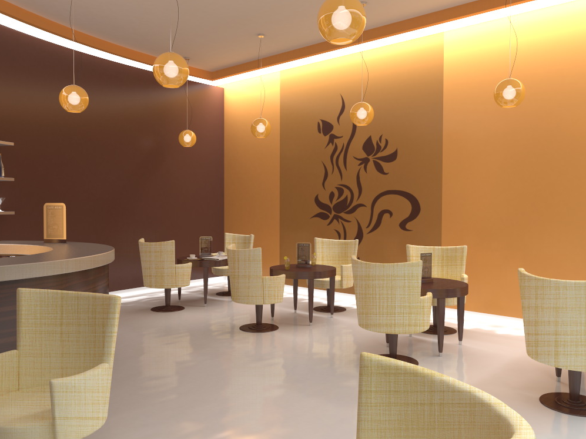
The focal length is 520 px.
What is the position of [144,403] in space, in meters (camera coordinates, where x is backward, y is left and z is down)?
(-3.92, 1.12, 1.39)

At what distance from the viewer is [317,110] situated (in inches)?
340

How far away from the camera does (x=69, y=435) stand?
248 centimetres

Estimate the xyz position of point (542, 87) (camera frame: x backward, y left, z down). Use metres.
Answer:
(-6.27, -3.00, -1.58)

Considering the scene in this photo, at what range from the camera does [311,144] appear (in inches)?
344

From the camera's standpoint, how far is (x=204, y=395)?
4.09 metres

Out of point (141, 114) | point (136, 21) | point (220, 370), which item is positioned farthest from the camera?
point (141, 114)

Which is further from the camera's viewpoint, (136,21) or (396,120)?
(396,120)

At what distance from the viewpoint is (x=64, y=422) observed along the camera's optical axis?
2.46m

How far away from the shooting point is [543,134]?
6.27 m

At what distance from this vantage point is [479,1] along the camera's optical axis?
6.33 m

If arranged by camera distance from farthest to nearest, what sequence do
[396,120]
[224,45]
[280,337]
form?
1. [224,45]
2. [396,120]
3. [280,337]

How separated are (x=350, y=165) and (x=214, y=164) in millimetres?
3065

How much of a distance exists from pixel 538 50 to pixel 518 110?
29.0 inches

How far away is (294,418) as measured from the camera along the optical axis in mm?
3652

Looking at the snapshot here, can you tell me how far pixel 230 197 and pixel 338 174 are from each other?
2663 millimetres

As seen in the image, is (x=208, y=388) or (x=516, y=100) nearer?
(x=208, y=388)

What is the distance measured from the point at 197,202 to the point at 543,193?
5.96 metres

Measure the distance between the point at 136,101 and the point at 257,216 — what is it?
2.89 m

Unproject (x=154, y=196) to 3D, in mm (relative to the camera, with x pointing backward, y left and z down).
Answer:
(-9059, 2410, -398)

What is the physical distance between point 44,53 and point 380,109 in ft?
15.9

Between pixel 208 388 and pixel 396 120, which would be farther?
pixel 396 120

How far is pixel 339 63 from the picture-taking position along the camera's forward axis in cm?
832
